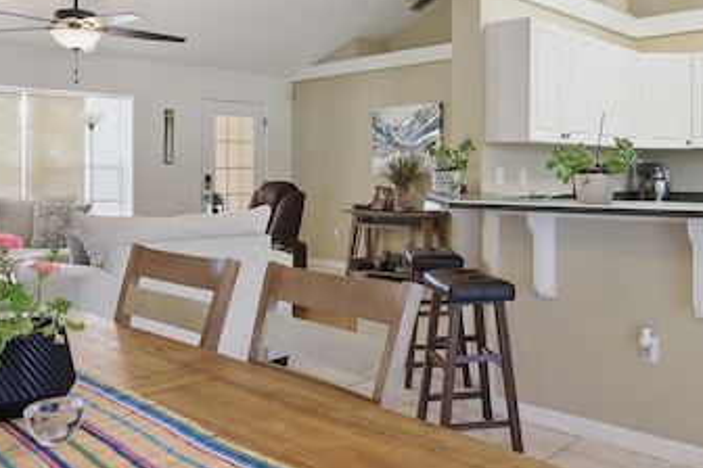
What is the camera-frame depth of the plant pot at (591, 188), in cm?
304.9
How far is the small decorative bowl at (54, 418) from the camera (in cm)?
109.0
